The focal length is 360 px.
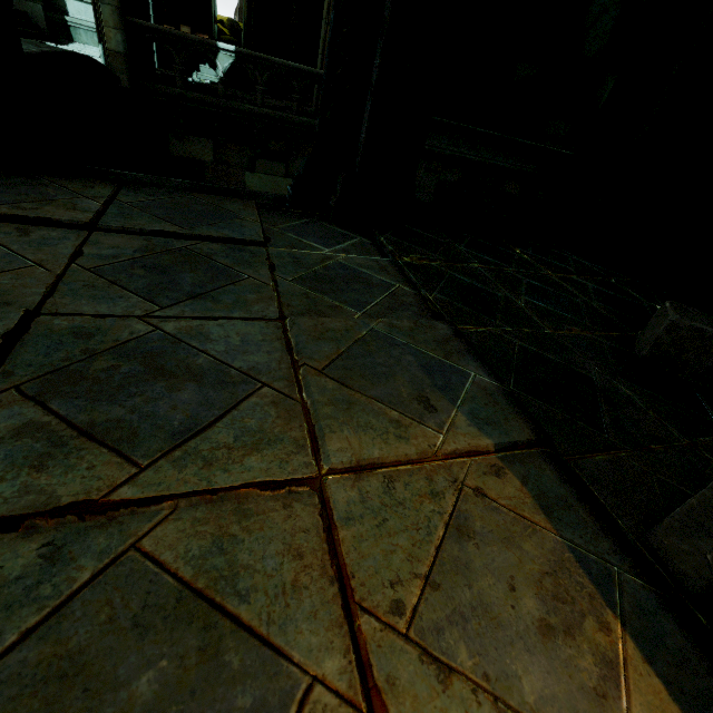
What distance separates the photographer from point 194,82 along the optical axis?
1227cm

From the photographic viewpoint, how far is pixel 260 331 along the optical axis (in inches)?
65.9

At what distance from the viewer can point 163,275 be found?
188 cm

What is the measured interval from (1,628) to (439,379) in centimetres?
148

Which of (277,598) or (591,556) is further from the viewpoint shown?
(591,556)

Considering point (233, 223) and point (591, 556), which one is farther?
point (233, 223)

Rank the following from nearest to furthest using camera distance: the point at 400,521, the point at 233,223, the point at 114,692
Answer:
1. the point at 114,692
2. the point at 400,521
3. the point at 233,223

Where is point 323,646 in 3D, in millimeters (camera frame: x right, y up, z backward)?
(-76, -668, -821)

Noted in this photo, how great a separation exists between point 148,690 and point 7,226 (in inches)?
92.7

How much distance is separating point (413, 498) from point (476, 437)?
38cm

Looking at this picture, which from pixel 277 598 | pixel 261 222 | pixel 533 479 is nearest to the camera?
pixel 277 598

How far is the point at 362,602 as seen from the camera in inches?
34.8

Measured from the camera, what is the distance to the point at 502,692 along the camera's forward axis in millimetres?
802

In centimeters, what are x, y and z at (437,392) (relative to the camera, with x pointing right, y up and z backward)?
(35, -16, -153)

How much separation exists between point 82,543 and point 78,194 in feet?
8.00

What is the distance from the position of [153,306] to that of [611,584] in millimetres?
2010

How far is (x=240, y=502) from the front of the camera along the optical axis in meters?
1.04

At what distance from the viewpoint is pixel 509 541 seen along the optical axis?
110 cm

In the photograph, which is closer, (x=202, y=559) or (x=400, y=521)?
(x=202, y=559)

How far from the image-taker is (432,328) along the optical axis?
6.46 ft

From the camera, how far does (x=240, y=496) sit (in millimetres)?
1048

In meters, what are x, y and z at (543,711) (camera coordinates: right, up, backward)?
(0.41, -0.79, -0.79)

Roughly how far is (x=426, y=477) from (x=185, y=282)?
5.04 ft
